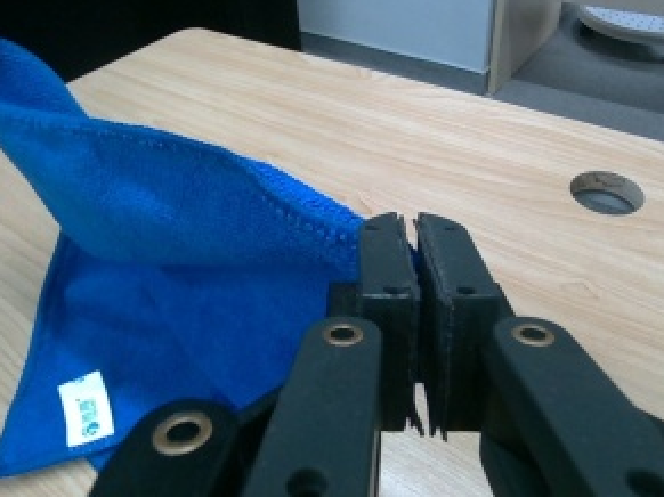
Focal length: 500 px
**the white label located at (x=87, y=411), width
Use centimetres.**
About 2.2 centimetres across.

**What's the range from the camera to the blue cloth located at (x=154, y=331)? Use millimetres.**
It's 277 millimetres away.

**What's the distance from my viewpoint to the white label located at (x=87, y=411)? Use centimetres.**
25.3 centimetres or so.

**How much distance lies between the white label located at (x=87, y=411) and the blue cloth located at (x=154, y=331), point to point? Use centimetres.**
Somewhere around 5.0 centimetres.

